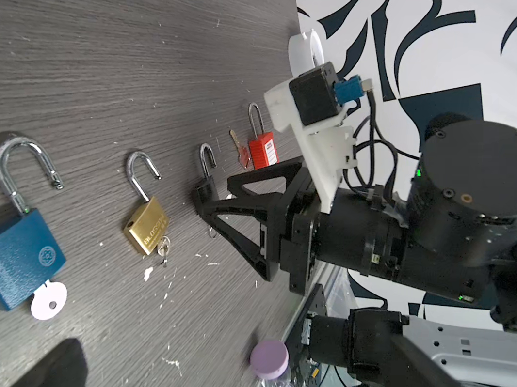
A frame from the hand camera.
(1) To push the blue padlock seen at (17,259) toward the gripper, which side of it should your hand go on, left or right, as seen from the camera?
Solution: Left
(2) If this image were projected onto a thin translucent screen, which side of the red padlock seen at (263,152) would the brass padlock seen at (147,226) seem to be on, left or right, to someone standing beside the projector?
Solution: Left
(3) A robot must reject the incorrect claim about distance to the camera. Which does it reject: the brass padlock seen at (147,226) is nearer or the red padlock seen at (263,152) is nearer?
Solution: The red padlock is nearer
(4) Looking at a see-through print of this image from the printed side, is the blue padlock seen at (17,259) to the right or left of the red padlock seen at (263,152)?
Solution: Left
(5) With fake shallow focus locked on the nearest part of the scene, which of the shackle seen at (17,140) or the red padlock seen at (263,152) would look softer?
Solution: The red padlock
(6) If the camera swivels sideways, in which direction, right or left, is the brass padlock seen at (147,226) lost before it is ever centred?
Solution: Right
